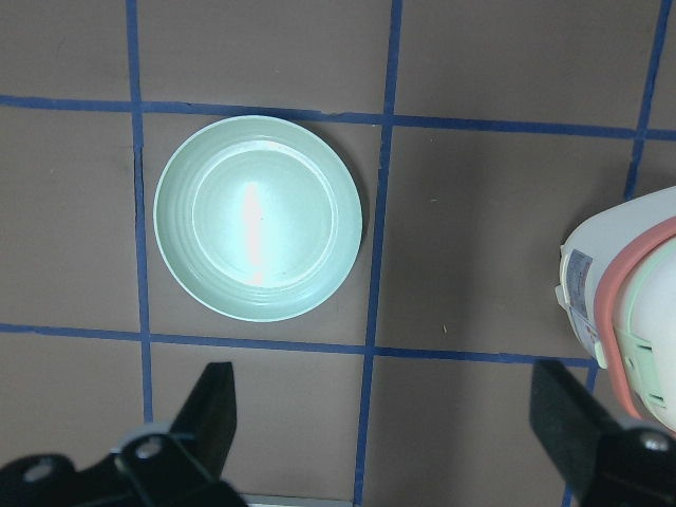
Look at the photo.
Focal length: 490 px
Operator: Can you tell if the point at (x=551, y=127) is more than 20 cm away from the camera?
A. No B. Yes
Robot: B.
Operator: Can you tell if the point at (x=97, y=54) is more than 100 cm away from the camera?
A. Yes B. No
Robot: B.
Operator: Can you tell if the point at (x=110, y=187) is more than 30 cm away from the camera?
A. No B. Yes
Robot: B.
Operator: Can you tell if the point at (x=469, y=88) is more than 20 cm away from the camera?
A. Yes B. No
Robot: A.
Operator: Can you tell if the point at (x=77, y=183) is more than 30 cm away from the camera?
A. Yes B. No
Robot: A.
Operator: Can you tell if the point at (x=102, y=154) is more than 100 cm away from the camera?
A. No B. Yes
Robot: A.
